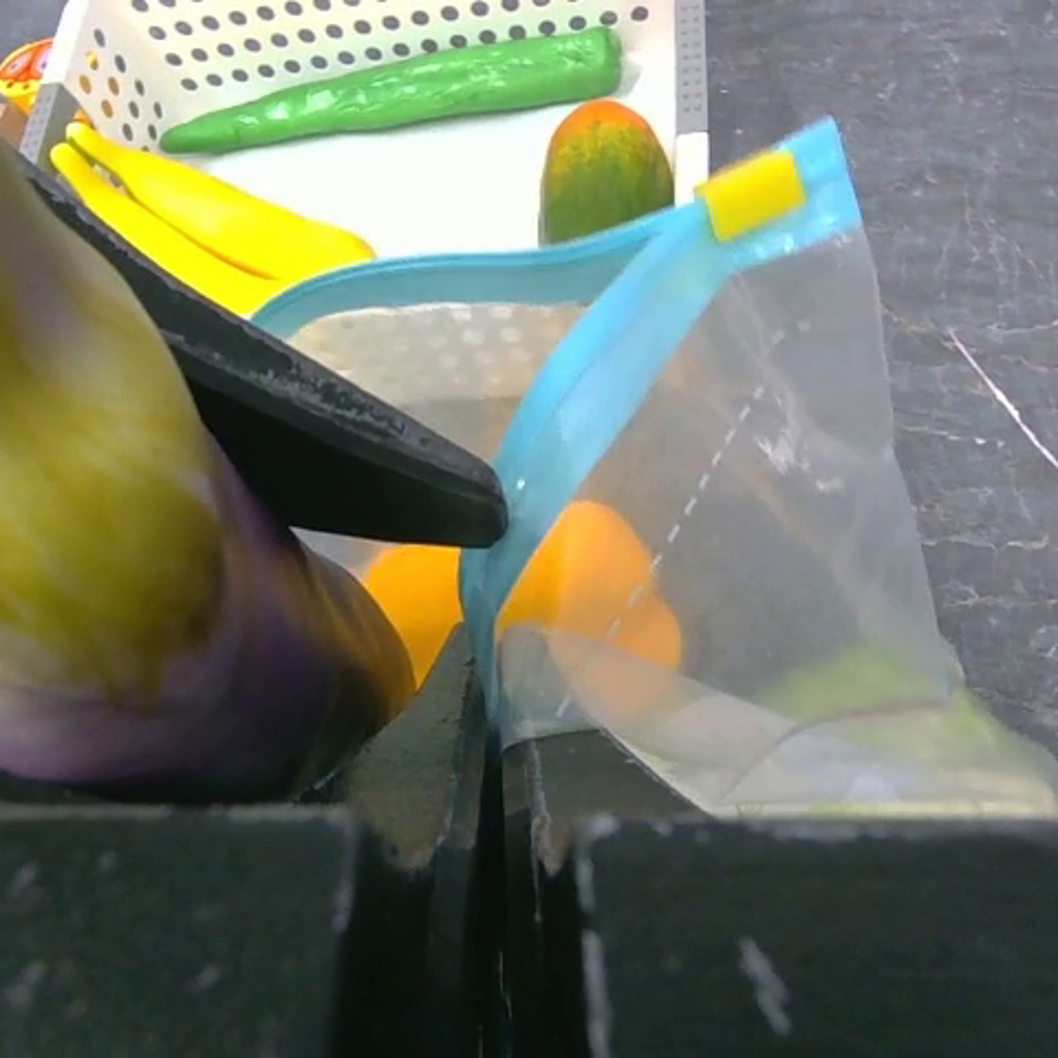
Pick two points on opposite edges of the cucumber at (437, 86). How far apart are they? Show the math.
Actual span ~ 22.9 cm
Endpoints: (174, 126), (619, 59)
Apparent span = sqrt((619 - 174)**2 + (126 - 59)**2) = 450 px
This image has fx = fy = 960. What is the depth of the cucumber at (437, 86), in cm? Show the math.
Distance from the camera = focal length * actual span / apparent span = 960 * 22.9 / 450 = 48.9 cm
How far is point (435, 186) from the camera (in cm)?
46.0
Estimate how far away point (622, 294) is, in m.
0.13
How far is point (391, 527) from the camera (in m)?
0.10
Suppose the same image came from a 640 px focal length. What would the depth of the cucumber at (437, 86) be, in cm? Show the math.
Distance from the camera = focal length * actual span / apparent span = 640 * 22.9 / 450 = 32.6 cm
